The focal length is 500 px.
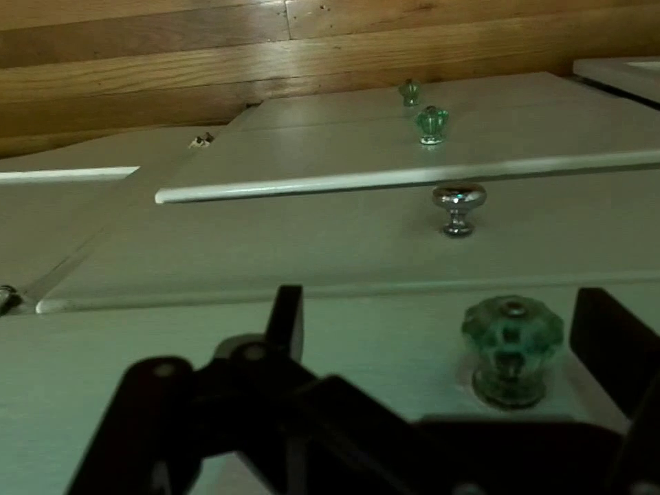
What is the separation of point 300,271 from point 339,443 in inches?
7.59

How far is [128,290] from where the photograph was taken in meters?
0.275

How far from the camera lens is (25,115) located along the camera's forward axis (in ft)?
3.016

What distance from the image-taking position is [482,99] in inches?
24.90

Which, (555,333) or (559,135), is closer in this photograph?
(555,333)

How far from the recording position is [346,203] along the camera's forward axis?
363 mm

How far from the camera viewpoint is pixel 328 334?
20.6cm

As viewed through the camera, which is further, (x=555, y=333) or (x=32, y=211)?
(x=32, y=211)

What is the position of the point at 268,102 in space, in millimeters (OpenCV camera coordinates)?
(-99, -234, 818)

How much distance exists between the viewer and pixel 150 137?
0.683 m

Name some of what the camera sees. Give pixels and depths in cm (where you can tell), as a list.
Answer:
- metal knob (457, 209): 28.4 cm
- green glass knob (511, 354)
- wooden floor (171, 55): 84.9 cm

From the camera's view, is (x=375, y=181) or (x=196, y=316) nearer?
(x=196, y=316)

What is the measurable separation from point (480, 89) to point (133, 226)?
20.56 inches

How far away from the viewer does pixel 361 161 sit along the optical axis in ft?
1.421

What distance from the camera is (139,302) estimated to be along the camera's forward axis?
0.864 ft

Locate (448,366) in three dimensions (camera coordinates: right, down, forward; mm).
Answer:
(42, 42, 180)

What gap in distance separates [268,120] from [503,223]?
425mm

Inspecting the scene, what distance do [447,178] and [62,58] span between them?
77.3cm
